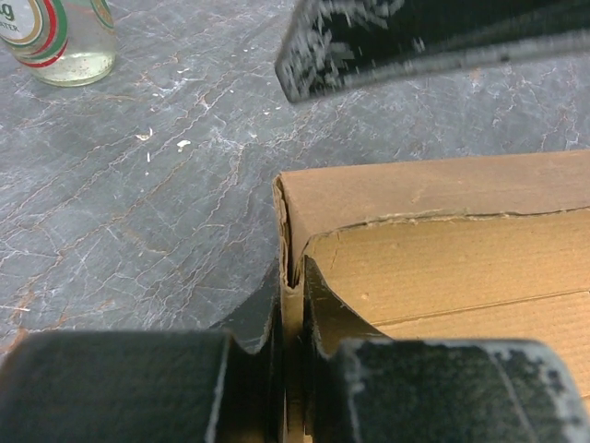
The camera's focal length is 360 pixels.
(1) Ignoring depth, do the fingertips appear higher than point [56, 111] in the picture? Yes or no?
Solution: No.
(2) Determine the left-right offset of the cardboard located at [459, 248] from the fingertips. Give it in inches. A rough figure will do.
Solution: I'd say 3 inches to the right.
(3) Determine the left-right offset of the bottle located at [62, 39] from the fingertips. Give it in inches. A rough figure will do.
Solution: I'd say 5 inches to the left.
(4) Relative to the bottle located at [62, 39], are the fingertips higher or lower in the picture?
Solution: The fingertips are lower in the picture.
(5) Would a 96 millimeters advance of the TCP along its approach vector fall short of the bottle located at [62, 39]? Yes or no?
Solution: yes
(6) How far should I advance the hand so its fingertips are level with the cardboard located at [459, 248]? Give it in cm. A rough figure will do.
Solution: About 2 centimeters along the axis.
